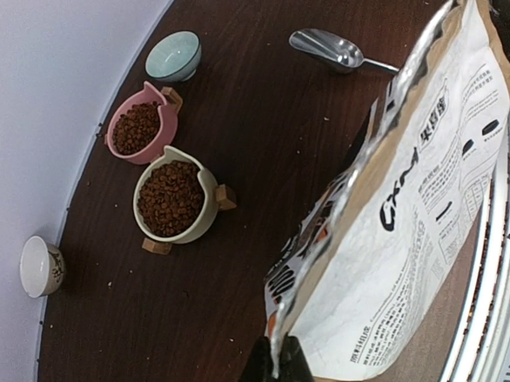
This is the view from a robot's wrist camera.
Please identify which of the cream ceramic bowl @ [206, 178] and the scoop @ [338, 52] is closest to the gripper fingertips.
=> the cream ceramic bowl
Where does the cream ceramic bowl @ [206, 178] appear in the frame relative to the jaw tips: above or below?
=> above
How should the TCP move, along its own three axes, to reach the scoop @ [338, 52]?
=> 9.3 cm to the right / 12.4 cm up / 39.1 cm forward
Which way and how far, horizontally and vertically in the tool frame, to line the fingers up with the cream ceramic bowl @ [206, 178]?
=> 9.0 cm to the left / 4.3 cm down
